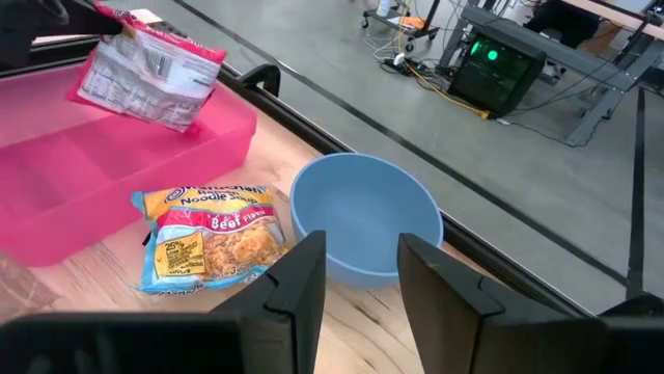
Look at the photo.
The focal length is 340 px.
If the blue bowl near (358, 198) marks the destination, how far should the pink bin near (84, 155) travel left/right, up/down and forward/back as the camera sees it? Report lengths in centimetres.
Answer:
30.8 centimeters right, 4.9 centimeters down, 1.3 centimeters forward
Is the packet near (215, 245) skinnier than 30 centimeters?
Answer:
yes
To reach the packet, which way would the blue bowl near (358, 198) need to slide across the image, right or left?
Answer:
left
